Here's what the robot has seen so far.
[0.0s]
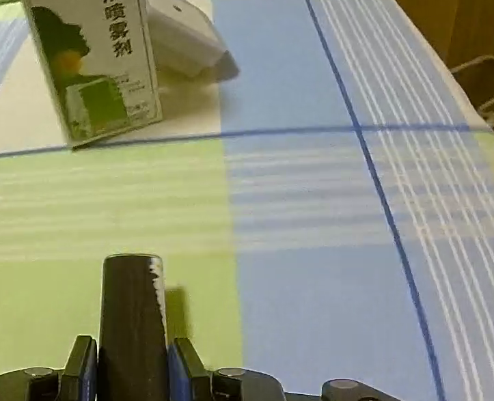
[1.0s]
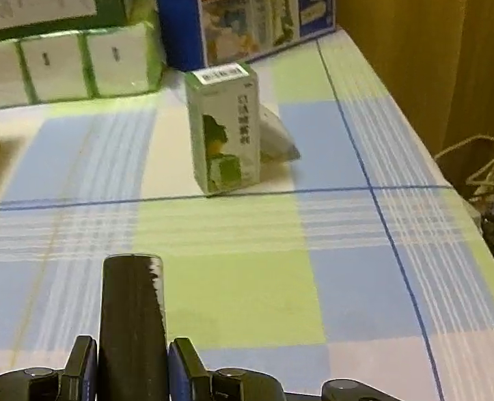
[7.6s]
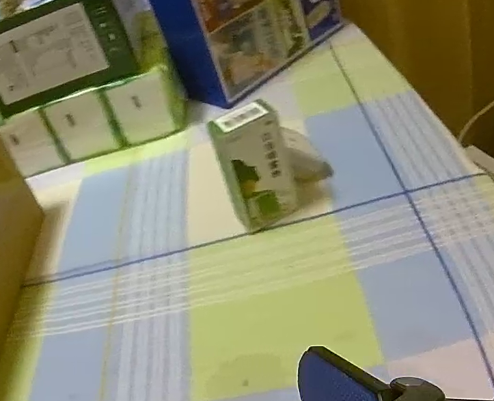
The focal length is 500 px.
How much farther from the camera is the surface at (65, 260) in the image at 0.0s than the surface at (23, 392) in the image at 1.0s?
13.9 cm
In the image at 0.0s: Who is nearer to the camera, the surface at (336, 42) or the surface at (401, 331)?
the surface at (401, 331)
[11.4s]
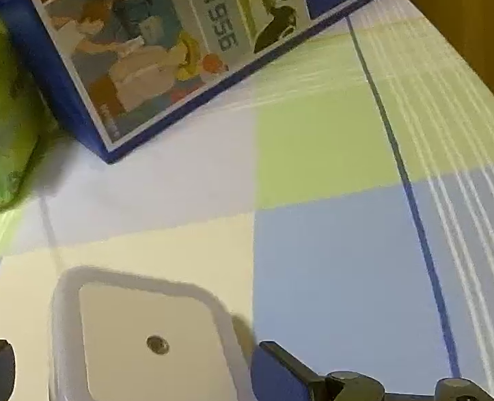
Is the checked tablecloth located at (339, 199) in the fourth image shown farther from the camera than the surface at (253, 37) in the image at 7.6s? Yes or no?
no
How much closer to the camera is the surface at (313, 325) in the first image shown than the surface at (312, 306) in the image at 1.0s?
18.0 cm
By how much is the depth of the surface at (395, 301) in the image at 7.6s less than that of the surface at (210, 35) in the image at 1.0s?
24.2 cm
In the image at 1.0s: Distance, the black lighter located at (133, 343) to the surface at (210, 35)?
56.4 cm
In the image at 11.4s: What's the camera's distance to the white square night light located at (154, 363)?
13.3 cm
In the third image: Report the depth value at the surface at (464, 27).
89.2 cm
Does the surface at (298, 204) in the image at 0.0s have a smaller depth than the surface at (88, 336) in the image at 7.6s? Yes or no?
yes
